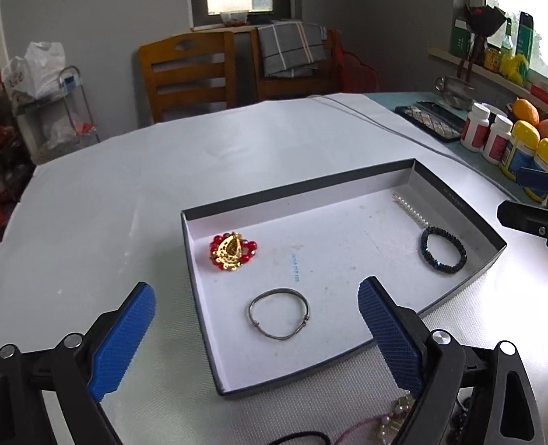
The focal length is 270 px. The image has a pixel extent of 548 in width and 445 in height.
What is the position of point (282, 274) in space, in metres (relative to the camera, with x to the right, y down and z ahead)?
(0.008, 0.047, 0.239)

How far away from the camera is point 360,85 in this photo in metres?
1.048

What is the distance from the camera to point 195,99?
105.8cm

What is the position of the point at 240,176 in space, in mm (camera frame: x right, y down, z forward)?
(-44, -61, 354)

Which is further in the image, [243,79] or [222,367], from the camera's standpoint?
[243,79]

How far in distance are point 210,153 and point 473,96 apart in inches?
30.46

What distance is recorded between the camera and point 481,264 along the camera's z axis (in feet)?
0.766

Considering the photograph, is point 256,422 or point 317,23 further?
point 317,23

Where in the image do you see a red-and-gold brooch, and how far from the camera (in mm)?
(233, 251), 249 mm

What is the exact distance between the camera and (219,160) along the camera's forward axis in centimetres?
38.5

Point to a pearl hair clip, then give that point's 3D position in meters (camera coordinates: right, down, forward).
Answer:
[411, 208], at (0.168, -0.016, 0.299)

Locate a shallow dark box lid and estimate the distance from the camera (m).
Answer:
(385,169), 0.306 m

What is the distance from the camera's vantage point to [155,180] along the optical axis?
35.2cm

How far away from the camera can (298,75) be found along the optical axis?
3.502 ft

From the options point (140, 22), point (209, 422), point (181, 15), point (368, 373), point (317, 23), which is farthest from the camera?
point (317, 23)

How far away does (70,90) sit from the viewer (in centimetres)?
73.8

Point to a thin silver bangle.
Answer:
[279, 313]

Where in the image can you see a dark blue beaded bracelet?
[443,250]

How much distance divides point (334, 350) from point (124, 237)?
24.6 cm

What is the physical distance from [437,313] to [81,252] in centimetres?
37.8

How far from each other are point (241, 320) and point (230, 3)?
4.507ft

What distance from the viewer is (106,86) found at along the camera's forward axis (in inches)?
35.93
